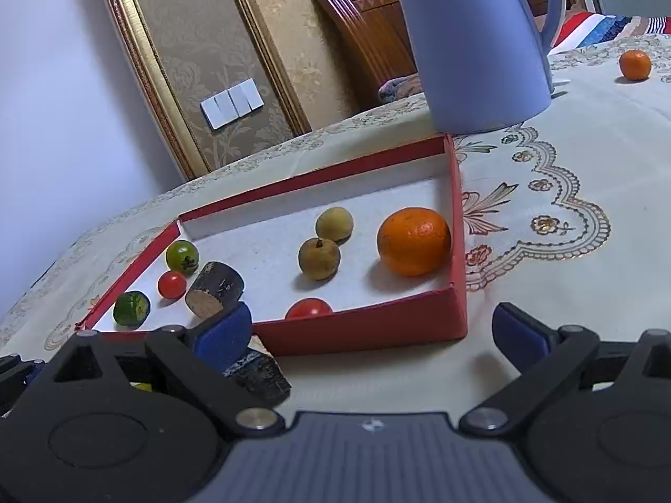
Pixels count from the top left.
Q1. Which side of the blue kettle, right or left in the image, would need padding to protect it from a sideways knock against the green tomato @ (182, 255)?
Options: right | left
A1. left

Q2. With only the camera's flash as light, would the brownish fruit @ (319, 258) receive more flash light than the blue kettle?
Options: no | yes
A2. yes

Q3. A point further along the ray from the green tomato @ (182, 255) past the blue kettle lies on which side of the blue kettle, left or right?
Options: left | right
A3. right

Q4. In a y-up frame laid over the photo, is the y component of the offset vector from the blue kettle toward the orange @ (413, 241) negative or positive?
Options: negative | positive
A4. negative

